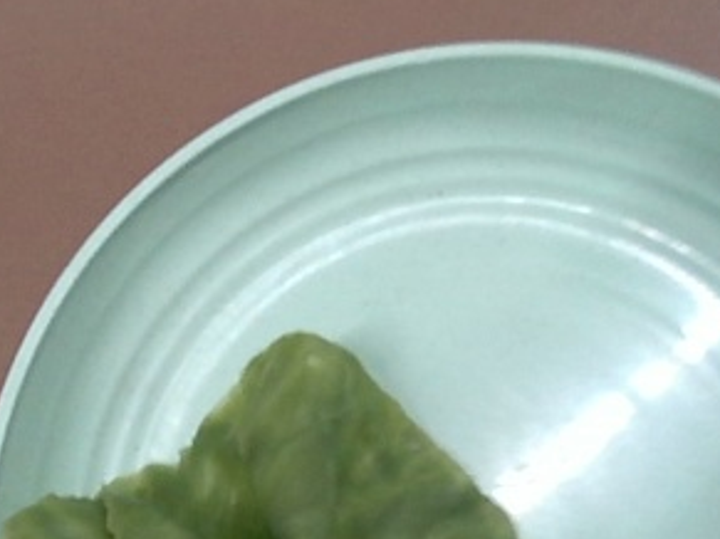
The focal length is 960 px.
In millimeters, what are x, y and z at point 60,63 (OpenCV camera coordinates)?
(-73, -50, 238)

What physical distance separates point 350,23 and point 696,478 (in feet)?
0.44

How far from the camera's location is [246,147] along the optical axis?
20.3cm

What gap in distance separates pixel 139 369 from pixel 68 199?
53mm

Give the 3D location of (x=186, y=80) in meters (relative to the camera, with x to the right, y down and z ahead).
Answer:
(-0.042, -0.045, 0.235)

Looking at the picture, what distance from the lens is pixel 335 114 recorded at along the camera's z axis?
0.21 metres

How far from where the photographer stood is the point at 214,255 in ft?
0.66

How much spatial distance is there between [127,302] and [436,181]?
0.07 meters

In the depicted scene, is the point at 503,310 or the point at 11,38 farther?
the point at 11,38

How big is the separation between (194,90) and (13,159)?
0.150 feet

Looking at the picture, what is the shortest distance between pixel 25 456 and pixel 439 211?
3.91 inches

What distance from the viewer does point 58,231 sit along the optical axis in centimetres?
21.9

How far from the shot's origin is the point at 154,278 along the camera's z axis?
7.71 inches

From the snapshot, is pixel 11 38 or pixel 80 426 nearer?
pixel 80 426

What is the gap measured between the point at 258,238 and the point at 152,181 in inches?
1.02

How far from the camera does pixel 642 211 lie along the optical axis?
20.9 centimetres

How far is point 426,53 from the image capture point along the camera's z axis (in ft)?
0.69

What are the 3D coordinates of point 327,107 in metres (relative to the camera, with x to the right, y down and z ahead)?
(-0.007, -0.034, 0.208)

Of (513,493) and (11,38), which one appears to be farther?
(11,38)

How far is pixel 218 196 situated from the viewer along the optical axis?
0.663 ft

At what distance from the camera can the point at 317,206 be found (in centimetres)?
20.9
